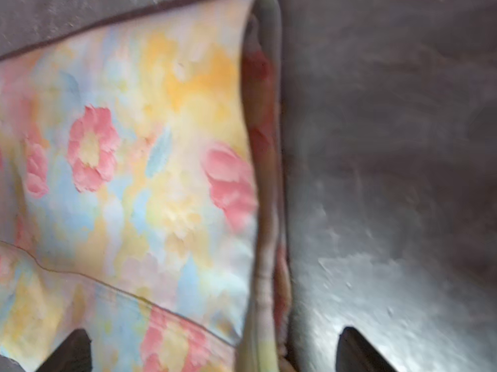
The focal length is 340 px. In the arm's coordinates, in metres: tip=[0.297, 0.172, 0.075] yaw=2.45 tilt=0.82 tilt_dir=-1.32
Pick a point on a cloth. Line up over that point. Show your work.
Cloth: at (116, 132)
Spot straight below the gripper: (300, 282)
Error right in the picture ≈ -0.096 m
Error up in the picture ≈ 0.062 m
Picture right, in the arm's axes = (cos(yaw), sin(yaw)) = (cos(2.45), sin(2.45)) = (-0.770, 0.638)
Picture up, in the arm's axes = (-sin(yaw), cos(yaw)) = (-0.638, -0.770)
Move = error right · picture right + error up · picture up = -0.096 · (-0.770, 0.638) + 0.062 · (-0.638, -0.770) = (0.034, -0.109) m
Goal = tip + move = (0.297, 0.172) + (0.034, -0.109) = (0.331, 0.063) m
Length of the move = √(0.034² + (-0.109)²) = 0.114 m
Already lined up (within 0.02 m)? 0.114 ≥ 0.02, so no
